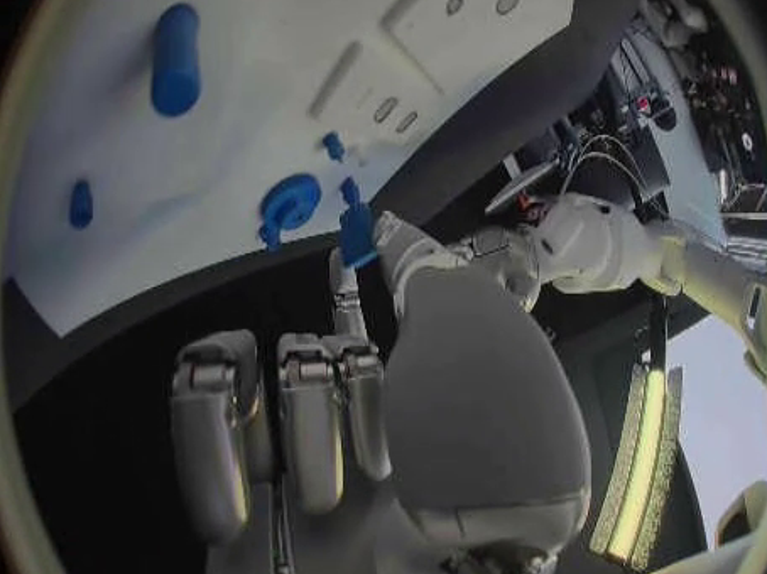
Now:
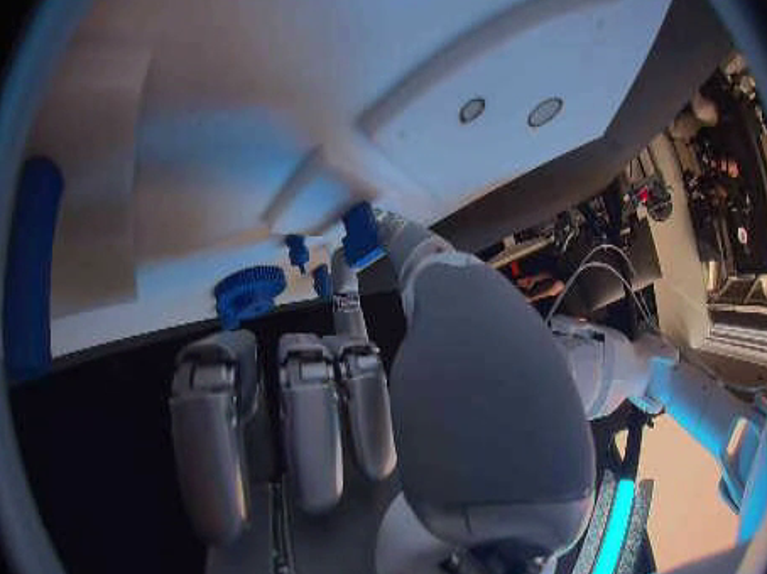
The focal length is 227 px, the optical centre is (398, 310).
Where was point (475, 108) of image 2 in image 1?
[456, 3]
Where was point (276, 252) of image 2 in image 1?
[315, 155]
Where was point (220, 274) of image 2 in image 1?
[265, 188]
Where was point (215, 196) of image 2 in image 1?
[280, 85]
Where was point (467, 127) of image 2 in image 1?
[453, 18]
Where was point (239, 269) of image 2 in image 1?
[281, 178]
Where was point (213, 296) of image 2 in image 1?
[259, 214]
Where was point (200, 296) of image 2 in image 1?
[247, 215]
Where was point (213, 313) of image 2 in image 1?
[255, 244]
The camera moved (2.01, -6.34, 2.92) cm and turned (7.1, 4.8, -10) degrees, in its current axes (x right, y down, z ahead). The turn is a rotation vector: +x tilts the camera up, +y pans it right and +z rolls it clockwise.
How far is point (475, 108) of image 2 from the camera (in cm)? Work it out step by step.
Match in image 1: (456, 3)
Lens distortion: too large to triangulate
Estimated depth ≈ 8.2 cm
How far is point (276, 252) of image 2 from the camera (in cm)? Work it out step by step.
Match in image 1: (315, 155)
Lens distortion: too large to triangulate
Estimated depth ≈ 15.1 cm
